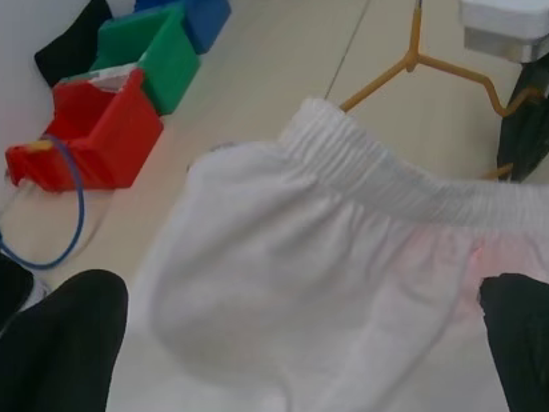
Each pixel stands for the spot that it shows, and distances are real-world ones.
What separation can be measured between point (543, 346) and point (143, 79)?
0.592 meters

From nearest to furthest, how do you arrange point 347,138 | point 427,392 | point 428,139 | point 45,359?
point 45,359 → point 347,138 → point 427,392 → point 428,139

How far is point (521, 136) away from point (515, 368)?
0.933ft

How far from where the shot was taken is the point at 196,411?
32.4 cm

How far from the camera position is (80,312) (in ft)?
0.259

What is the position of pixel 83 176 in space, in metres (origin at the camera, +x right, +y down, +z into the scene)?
(-0.212, -0.032, 0.580)

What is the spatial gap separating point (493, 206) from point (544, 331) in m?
0.231

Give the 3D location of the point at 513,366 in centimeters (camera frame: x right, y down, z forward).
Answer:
(3.9, 2.6, 8.5)

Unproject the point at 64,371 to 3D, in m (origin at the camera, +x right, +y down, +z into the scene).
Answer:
(-0.029, 0.023, 0.070)

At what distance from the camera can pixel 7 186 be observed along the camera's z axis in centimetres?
66.7

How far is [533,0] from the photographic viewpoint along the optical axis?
25.4 centimetres

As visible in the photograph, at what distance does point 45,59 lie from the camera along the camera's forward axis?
71.2 centimetres

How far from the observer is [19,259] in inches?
22.63

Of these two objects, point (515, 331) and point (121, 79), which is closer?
point (515, 331)

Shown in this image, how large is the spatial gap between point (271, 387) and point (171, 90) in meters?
0.445

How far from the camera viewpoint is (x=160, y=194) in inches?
21.83

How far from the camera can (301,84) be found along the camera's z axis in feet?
1.909

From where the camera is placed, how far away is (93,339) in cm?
8.2

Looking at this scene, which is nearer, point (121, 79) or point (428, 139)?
point (428, 139)

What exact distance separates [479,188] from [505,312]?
0.208 metres

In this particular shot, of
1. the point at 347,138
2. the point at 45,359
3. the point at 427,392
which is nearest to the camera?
the point at 45,359

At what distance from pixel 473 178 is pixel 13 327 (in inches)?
14.37

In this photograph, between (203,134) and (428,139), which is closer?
(428,139)
